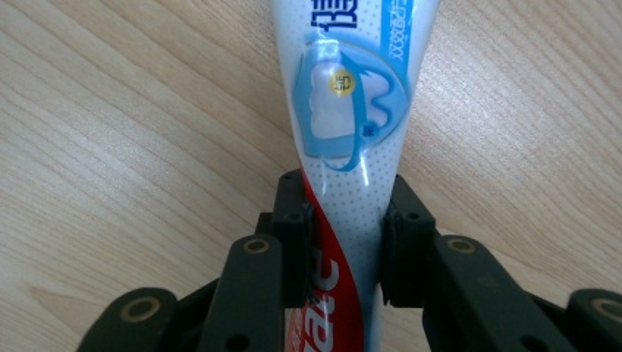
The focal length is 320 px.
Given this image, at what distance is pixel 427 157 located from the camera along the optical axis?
0.116 meters

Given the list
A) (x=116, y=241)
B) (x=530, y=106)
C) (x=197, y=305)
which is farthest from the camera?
(x=116, y=241)

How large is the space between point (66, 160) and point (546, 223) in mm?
186

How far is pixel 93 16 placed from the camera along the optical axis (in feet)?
0.355

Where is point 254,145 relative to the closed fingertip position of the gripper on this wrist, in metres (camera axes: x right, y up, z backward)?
(-0.029, 0.017, -0.005)

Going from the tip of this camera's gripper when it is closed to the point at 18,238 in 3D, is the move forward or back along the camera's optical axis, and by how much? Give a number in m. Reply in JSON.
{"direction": "forward", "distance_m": 0.020}

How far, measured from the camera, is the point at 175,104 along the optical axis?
0.115 meters

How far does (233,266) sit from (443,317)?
44 mm

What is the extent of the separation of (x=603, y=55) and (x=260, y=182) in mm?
124

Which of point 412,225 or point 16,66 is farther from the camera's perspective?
point 16,66

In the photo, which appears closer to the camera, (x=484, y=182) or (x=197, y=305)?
(x=197, y=305)

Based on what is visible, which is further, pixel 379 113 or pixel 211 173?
pixel 211 173

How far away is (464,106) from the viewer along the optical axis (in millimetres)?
111

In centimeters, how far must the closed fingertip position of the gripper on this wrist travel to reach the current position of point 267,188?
2.7

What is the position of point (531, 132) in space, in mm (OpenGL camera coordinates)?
(78, 15, -112)

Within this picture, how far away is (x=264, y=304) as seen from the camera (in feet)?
0.177

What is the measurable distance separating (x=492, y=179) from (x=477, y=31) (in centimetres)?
5.2

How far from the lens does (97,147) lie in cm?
12.0

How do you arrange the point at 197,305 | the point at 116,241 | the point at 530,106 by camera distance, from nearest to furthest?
the point at 197,305, the point at 530,106, the point at 116,241

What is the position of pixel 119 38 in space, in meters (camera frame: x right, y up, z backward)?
(-0.066, 0.047, -0.110)

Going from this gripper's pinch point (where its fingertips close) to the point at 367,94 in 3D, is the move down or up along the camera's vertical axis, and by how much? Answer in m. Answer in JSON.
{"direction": "up", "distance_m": 0.024}

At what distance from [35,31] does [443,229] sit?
164mm

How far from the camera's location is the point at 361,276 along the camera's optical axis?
0.263 ft

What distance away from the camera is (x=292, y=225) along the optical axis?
73mm

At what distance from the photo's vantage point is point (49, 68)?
0.371ft

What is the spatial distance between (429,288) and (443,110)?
65mm

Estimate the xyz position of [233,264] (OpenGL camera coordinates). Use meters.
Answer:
(-0.015, -0.018, -0.064)
